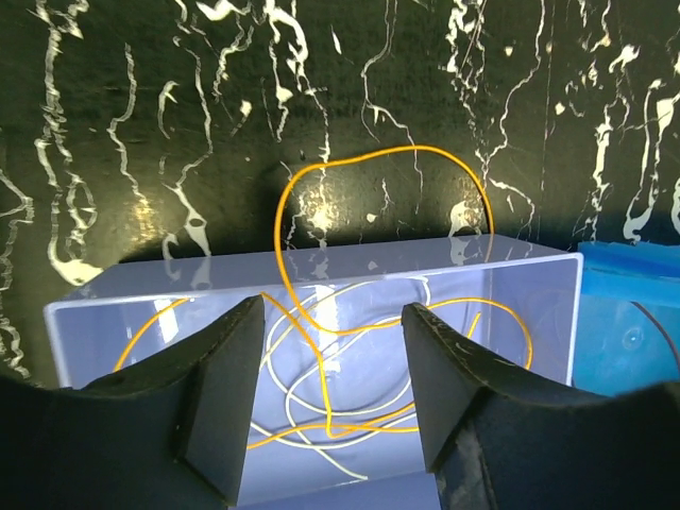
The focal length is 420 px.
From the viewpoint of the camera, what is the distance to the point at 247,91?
0.214 metres

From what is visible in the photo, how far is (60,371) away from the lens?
0.153 m

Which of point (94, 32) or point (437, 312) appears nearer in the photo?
point (94, 32)

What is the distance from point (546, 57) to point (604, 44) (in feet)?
0.133

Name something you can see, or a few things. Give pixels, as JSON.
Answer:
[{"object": "white cable", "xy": [268, 356]}, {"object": "orange cable", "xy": [393, 149]}]

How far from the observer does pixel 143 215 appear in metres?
0.215

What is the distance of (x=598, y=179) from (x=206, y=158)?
0.245m

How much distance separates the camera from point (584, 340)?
28.8 cm

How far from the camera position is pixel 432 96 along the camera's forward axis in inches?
9.27

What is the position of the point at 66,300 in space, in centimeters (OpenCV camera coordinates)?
(-10.1, 1.5, 15.1)

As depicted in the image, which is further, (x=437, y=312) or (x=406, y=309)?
(x=437, y=312)

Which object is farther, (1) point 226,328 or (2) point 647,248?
(2) point 647,248

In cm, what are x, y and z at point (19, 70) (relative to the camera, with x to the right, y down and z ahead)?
(-15.0, -8.8, 19.2)

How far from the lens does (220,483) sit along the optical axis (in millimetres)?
93

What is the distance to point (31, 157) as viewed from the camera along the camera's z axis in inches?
7.85

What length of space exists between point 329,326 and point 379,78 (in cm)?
14.3

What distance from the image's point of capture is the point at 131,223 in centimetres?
21.5

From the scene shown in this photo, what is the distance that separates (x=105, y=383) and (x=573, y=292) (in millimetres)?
194
